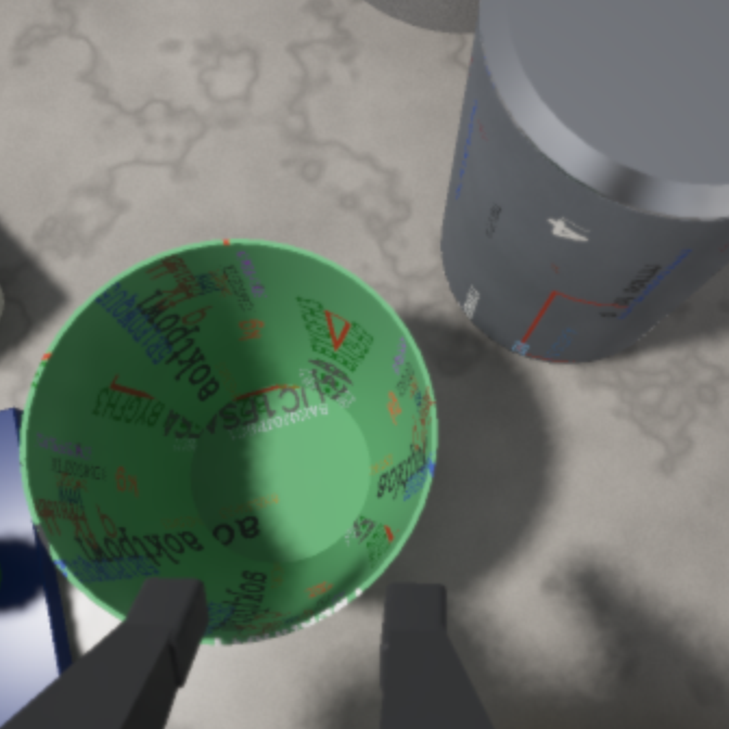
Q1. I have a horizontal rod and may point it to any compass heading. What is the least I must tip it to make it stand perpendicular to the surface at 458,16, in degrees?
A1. 10°.

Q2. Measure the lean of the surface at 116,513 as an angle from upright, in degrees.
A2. 10°.

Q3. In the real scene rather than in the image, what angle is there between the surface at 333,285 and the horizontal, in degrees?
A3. 88°.

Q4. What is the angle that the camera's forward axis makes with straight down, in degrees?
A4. 14°.

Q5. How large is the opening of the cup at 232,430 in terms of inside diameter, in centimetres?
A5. 7.7 centimetres.

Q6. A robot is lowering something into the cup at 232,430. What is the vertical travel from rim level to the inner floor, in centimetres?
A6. 7.2 centimetres.

